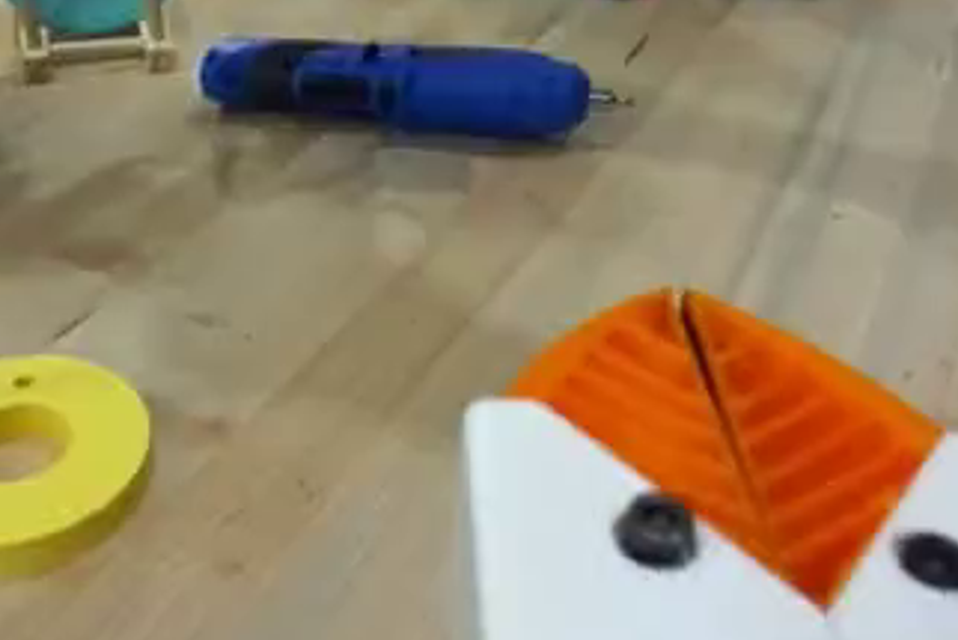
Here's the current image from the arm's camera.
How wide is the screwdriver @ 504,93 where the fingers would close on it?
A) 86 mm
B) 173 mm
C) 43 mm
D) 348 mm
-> C) 43 mm
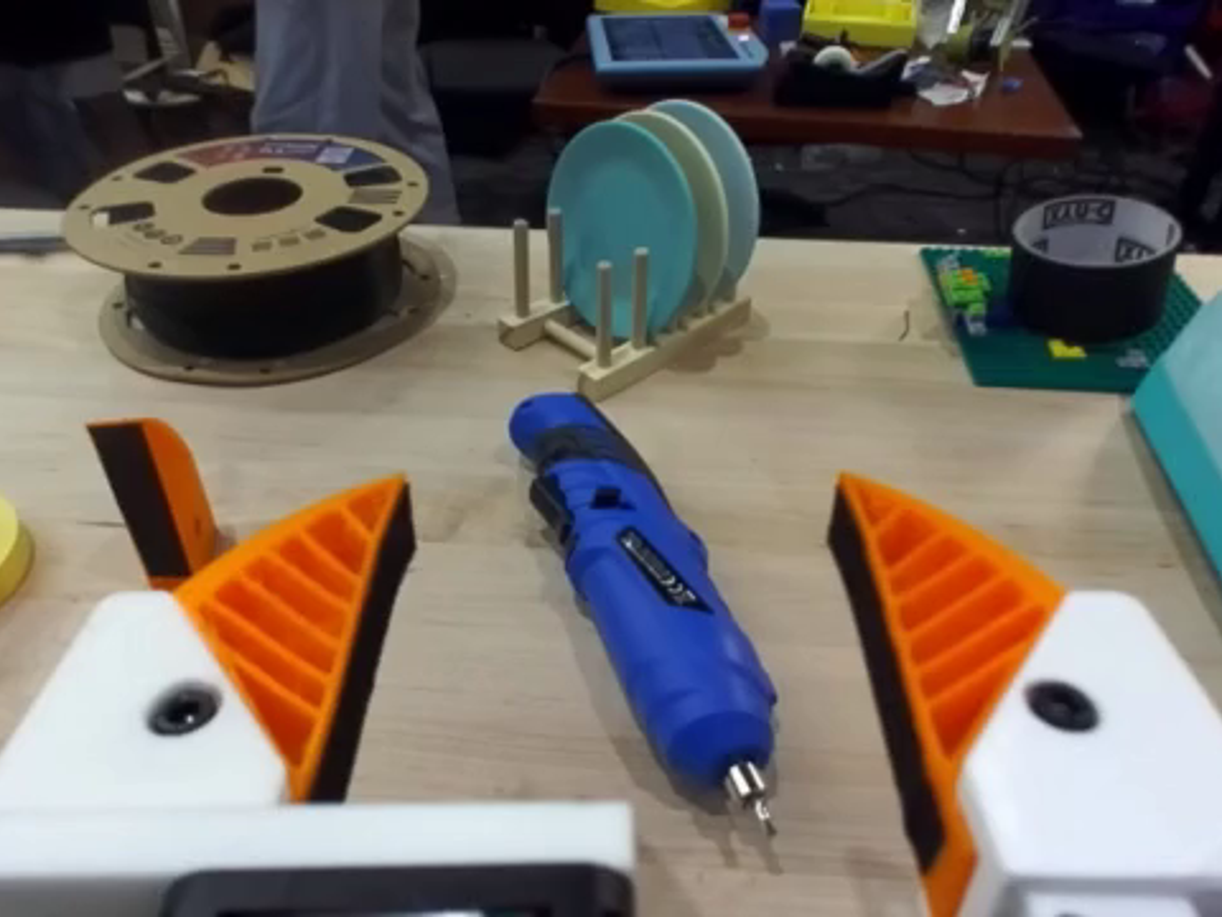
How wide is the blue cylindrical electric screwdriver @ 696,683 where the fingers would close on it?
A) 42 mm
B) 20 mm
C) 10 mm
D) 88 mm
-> A) 42 mm
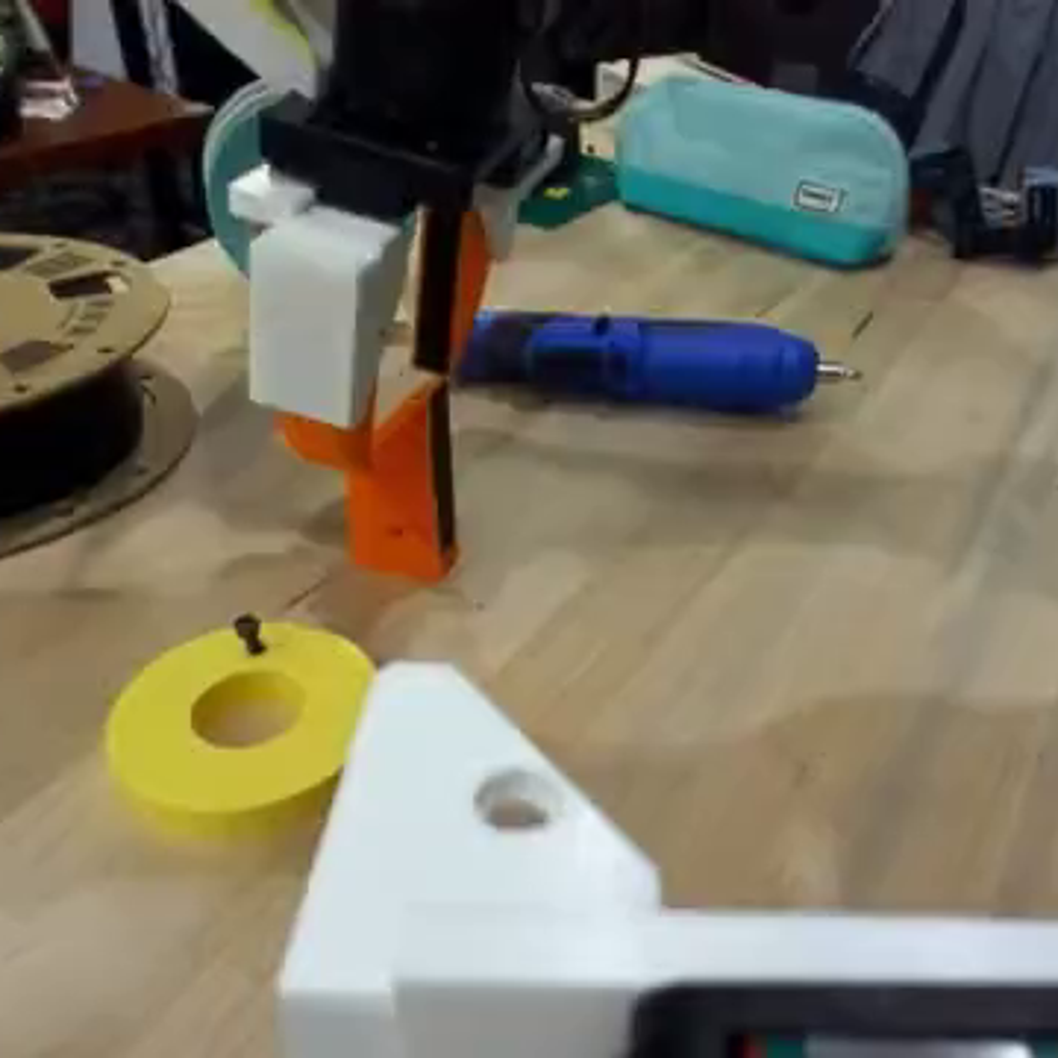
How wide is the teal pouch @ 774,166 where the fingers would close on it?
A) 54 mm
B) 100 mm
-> B) 100 mm
